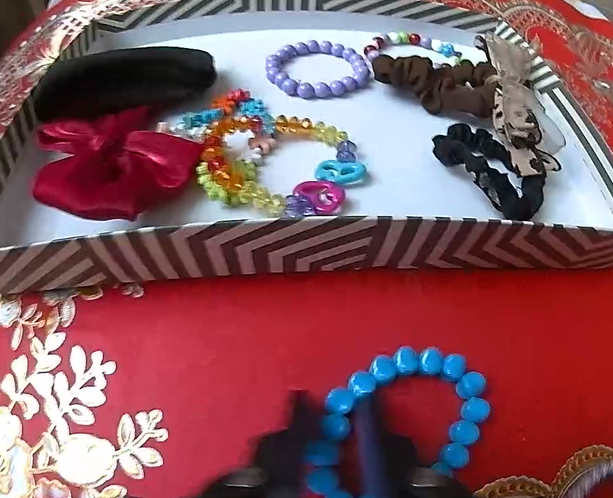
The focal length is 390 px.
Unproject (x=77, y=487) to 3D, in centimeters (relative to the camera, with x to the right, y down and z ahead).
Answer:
(-8.7, 8.2, 10.3)

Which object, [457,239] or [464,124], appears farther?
[464,124]

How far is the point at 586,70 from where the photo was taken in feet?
1.01

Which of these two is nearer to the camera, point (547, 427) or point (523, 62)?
point (547, 427)

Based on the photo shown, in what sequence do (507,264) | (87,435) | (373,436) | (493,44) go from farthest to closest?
(493,44) → (507,264) → (87,435) → (373,436)

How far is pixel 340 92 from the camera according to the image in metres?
0.21

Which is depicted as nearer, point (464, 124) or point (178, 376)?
point (178, 376)

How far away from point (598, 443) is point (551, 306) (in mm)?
66

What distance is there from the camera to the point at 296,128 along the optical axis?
0.623 ft

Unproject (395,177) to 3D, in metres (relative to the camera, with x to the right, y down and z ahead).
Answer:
(0.042, -0.035, 0.181)

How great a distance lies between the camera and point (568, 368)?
0.13m

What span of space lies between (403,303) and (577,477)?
0.10 m

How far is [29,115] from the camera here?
0.578 feet

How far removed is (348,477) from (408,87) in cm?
22.0

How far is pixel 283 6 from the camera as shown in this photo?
10.00 inches

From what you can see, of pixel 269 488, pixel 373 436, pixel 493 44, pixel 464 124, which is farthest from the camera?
pixel 493 44

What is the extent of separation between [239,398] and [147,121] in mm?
158

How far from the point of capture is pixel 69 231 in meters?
0.16

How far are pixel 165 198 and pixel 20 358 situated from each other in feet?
0.32

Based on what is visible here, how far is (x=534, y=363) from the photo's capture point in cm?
13.2

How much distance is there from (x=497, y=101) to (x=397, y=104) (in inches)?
2.31

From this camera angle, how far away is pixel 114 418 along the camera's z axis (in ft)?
0.39

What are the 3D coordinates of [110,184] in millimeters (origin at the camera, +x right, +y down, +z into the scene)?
(-78, -29, 140)
